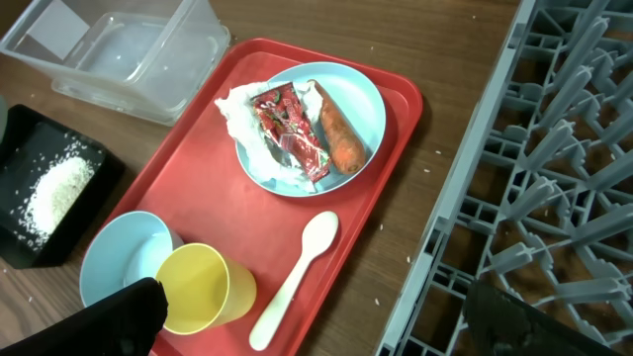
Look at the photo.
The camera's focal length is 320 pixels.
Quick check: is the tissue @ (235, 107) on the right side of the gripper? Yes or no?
no
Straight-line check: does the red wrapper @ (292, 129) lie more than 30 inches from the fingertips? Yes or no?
no
